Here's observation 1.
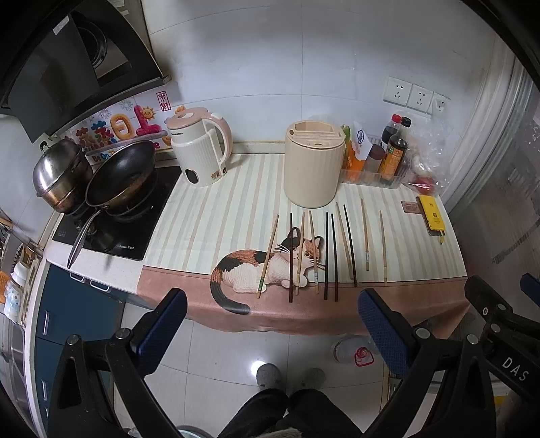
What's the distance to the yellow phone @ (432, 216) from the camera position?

519mm

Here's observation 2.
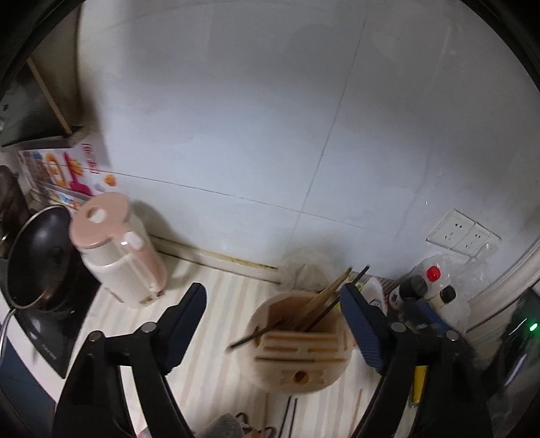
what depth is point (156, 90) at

205mm

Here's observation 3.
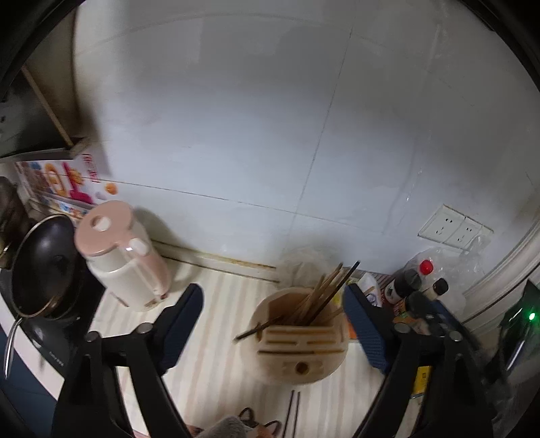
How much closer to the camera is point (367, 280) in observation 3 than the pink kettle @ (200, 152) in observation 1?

198mm

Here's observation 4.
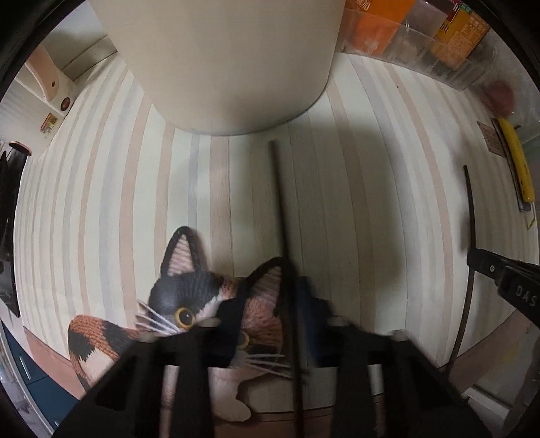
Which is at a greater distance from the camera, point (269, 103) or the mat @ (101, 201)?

The mat @ (101, 201)

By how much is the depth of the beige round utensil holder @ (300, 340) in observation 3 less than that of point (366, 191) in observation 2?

41mm

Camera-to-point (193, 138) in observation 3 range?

269mm

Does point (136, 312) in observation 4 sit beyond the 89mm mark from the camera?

Yes

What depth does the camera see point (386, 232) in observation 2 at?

339mm

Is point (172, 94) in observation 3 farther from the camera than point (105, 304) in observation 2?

No

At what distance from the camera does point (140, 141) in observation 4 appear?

144mm

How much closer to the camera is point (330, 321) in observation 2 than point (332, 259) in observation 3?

191mm

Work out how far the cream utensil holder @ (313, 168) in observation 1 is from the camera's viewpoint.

456mm

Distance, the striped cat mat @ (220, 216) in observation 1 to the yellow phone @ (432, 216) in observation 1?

673mm

